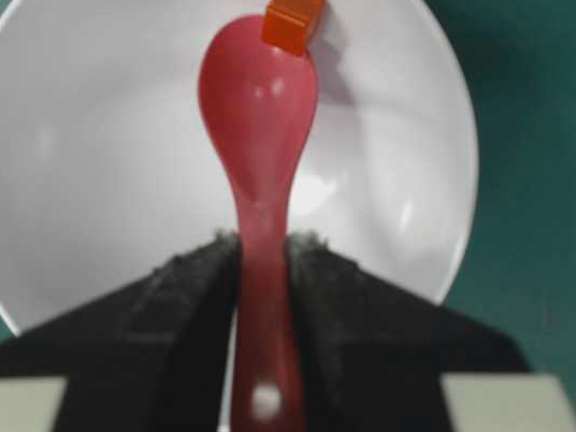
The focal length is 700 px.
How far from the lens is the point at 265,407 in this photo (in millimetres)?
150

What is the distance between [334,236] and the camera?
24.7 cm

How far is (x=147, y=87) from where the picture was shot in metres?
0.250

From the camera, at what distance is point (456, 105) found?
19.3cm

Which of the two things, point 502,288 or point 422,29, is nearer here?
point 422,29

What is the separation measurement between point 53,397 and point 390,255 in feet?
0.519

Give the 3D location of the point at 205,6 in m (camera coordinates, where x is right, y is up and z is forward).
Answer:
(-0.028, 0.071, 0.237)

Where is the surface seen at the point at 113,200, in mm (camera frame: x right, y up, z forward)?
(-63, 6, 251)

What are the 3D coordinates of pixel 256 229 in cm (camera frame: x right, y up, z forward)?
(-0.8, -0.3, 16.7)

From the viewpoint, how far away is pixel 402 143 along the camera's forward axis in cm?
22.4

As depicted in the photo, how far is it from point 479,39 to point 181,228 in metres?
0.129

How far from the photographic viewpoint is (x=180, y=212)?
0.260m

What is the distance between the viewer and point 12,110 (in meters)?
0.216

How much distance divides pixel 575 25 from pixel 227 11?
122 millimetres

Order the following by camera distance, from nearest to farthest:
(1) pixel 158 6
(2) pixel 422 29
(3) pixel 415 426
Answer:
(3) pixel 415 426, (2) pixel 422 29, (1) pixel 158 6

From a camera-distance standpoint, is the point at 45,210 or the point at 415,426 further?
the point at 45,210

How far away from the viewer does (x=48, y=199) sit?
0.768 ft

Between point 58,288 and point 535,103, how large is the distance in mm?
178

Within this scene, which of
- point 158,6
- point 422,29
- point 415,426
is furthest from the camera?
point 158,6

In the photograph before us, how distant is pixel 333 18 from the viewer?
0.704ft

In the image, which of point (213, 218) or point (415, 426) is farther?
point (213, 218)

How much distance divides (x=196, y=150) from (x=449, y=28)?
0.103m

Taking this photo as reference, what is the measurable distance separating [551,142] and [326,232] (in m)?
0.088
